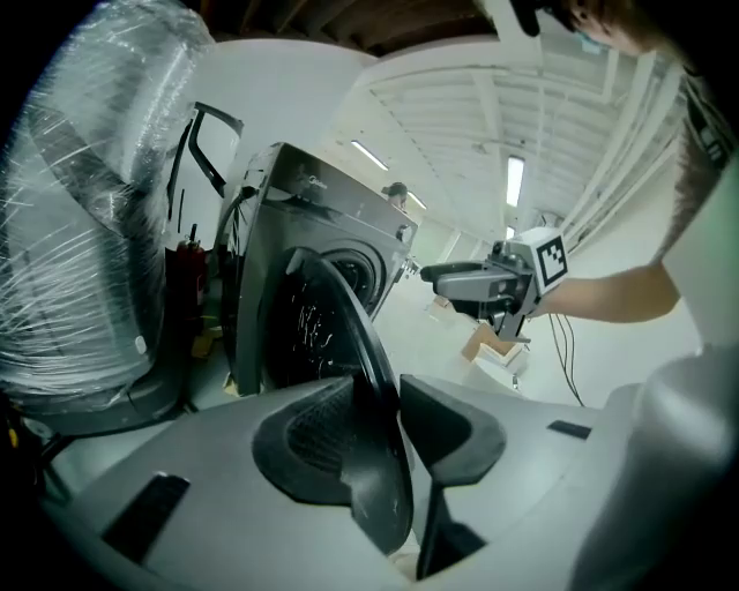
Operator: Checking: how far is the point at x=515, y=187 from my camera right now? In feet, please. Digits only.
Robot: 5.8
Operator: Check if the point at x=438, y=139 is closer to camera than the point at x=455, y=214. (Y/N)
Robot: Y
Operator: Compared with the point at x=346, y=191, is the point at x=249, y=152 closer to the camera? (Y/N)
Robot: N
